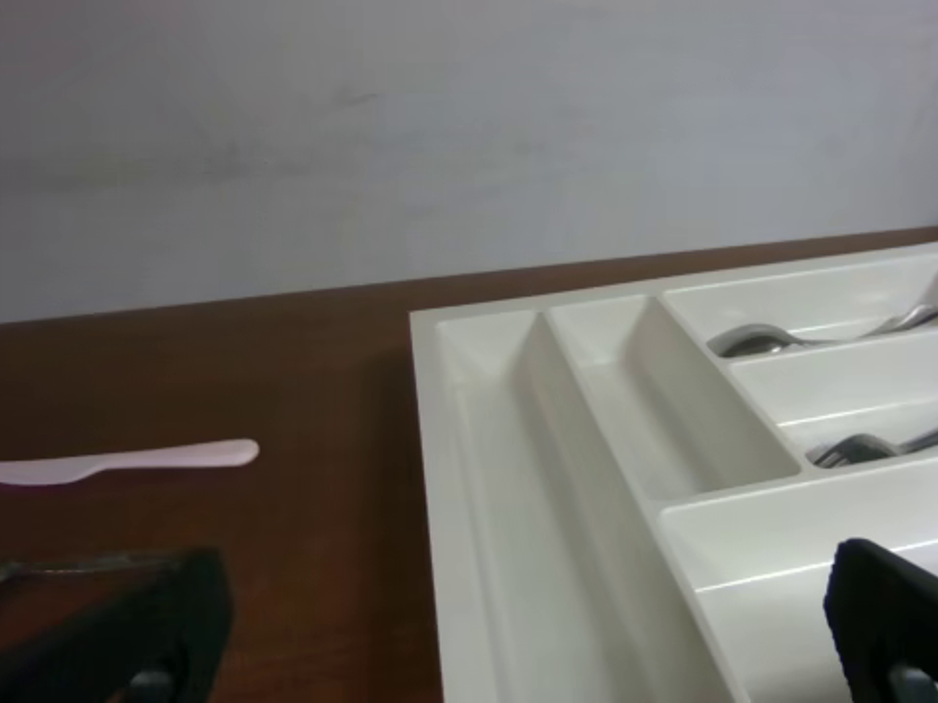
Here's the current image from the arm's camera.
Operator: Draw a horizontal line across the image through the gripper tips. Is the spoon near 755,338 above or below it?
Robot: above
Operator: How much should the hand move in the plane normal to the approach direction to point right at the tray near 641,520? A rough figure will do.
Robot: right 5 centimeters / down 11 centimeters
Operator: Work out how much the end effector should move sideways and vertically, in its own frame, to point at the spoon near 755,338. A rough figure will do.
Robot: right 16 centimeters / down 12 centimeters
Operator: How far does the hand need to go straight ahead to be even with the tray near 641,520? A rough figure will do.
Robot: 14 centimeters
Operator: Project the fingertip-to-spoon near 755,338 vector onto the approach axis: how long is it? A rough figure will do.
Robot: 35 centimeters
